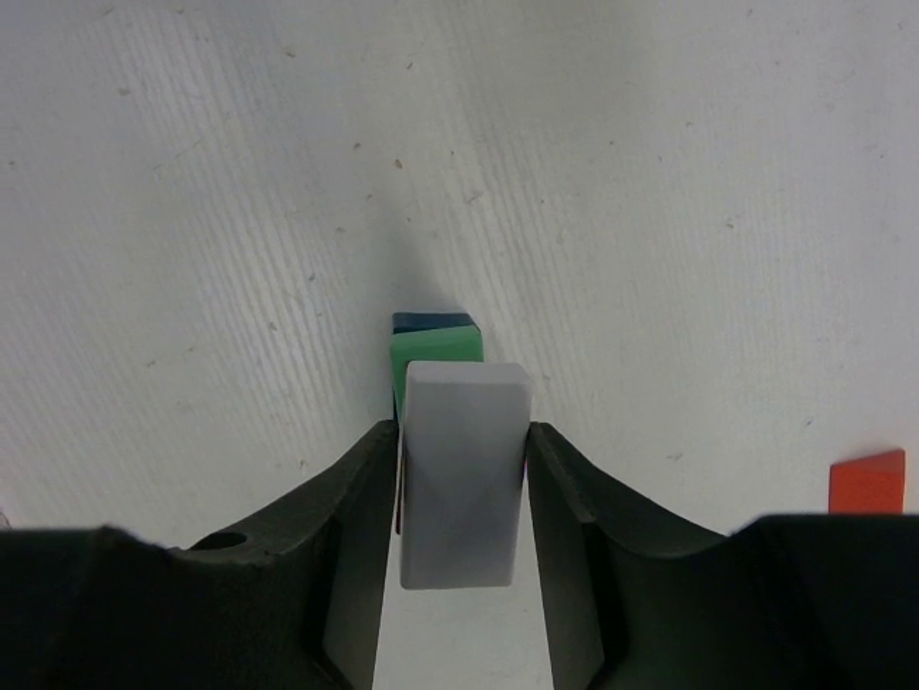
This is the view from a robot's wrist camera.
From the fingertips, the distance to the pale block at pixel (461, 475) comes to 17 millimetres.
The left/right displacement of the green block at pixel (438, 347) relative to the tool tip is 9 millimetres to the left.
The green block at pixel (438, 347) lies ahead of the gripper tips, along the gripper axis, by 34 millimetres.
